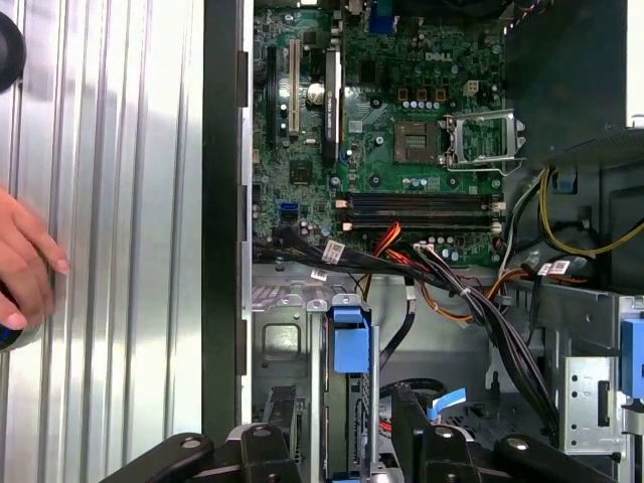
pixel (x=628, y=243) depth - 0.36 meters.
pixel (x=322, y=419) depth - 0.24 meters.
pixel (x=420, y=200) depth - 0.38 meters.
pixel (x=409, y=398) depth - 0.14 meters.
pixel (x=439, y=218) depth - 0.38 meters.
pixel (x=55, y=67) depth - 0.38 meters.
